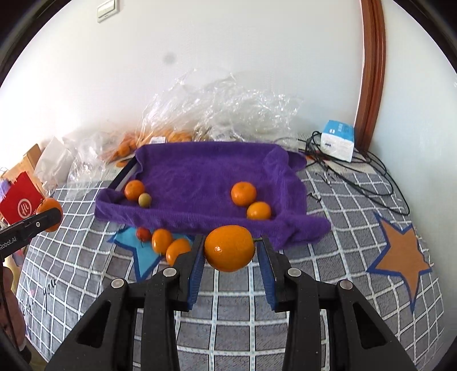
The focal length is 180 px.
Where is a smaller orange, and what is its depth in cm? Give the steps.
Location: (259, 210)
Endpoints: (247, 210), (270, 210)
Span in the image = 270 − 247 = 23 px
True span ≈ 3.3 cm
Distance from the camera = focal length × true span ÷ span in the image = 180 × 3.3 ÷ 23 = 25.8 cm
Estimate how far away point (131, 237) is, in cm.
24.5
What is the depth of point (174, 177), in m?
0.34
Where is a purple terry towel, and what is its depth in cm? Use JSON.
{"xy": [189, 179], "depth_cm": 33.3}
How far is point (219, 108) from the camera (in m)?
0.42
